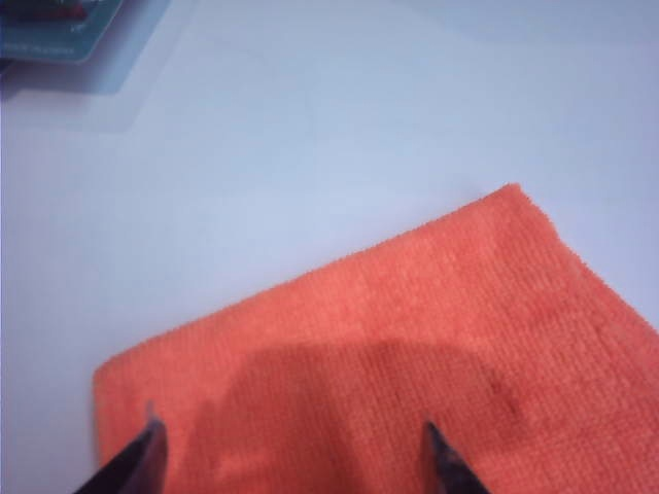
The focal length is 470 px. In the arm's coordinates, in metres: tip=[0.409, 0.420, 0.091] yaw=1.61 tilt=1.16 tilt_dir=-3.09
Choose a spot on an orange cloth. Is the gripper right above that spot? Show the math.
Orange cloth: at (470, 324)
Going straight down, the gripper lands at: (304, 464)
Error right in the image ≈ 0.050 m
Error up in the image ≈ 0.041 m
Image right, in the arm's axes = (cos(yaw), sin(yaw)) = (cos(1.61), sin(1.61)) = (-0.039, 0.999)
Image up, in the arm's axes = (-sin(yaw), cos(yaw)) = (-0.999, -0.039)
Move = error right × image right + error up × image up = 0.050 × (-0.039, 0.999) + 0.041 × (-0.999, -0.039) = (-0.043, 0.048) m
New position = tip + move = (0.409, 0.420) + (-0.043, 0.048) = (0.366, 0.468) m
Distance to move = √((-0.043)² + 0.048²) = 0.064 m
Lined up (within 0.02 m)? 0.064 ≥ 0.02, so no
